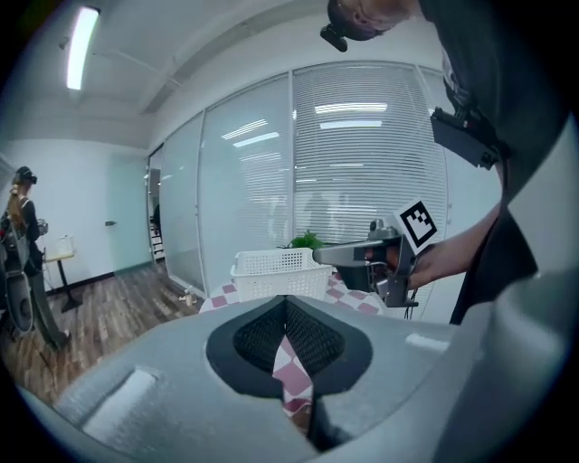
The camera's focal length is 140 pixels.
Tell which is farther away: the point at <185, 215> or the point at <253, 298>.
point at <185, 215>
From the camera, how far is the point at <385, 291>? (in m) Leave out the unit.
0.18
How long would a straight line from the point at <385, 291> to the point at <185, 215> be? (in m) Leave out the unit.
1.92
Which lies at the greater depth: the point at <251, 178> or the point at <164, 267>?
point at <164, 267>
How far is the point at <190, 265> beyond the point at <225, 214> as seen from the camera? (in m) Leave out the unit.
0.34
